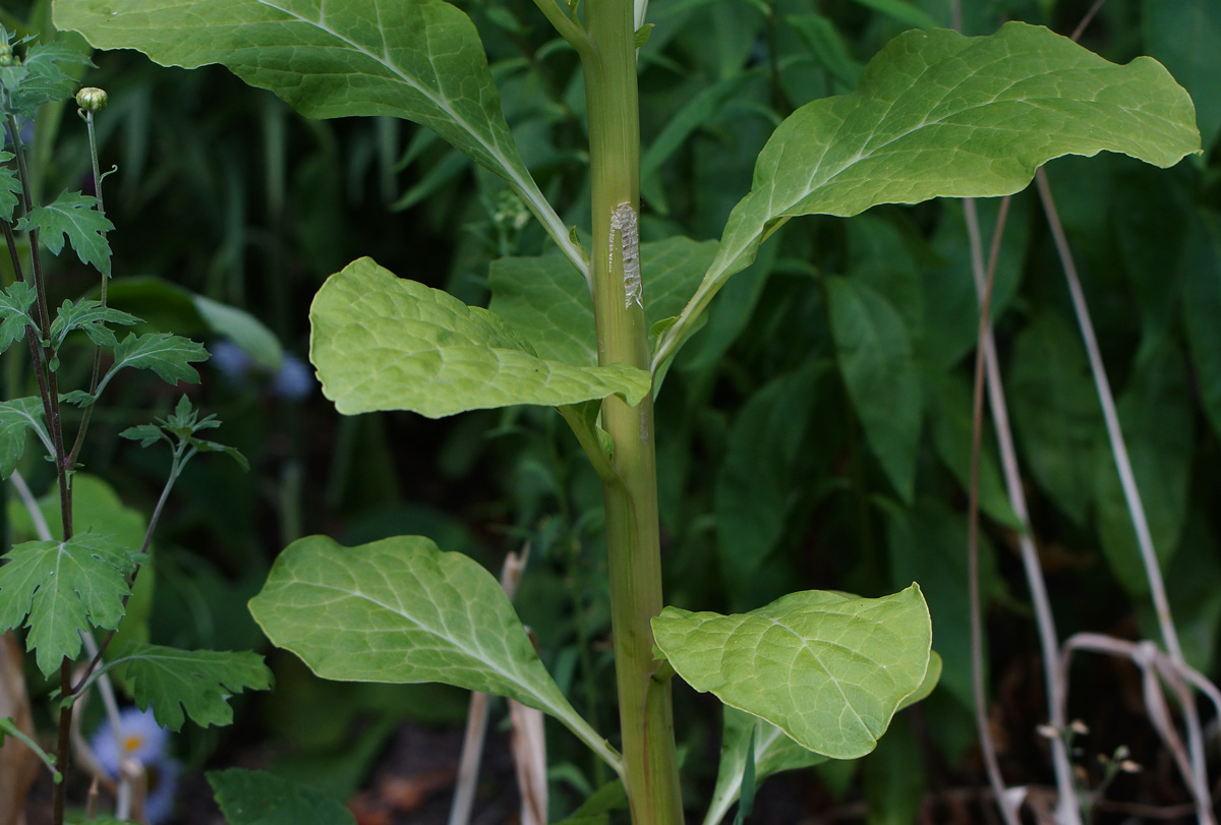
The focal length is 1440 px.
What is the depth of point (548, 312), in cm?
54.9
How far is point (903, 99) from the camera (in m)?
0.470
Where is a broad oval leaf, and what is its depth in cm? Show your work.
Location: (951, 132)
Endpoints: (661, 341), (1164, 69)
Size in pixels = sqrt((1164 - 661)^2 + (341 - 69)^2) = 572 px
Physical size: about 18.0 cm
Distance = focal length * physical size / size in pixels = 1440 * 18.0 / 572 = 45.3 cm
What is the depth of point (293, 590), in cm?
52.3
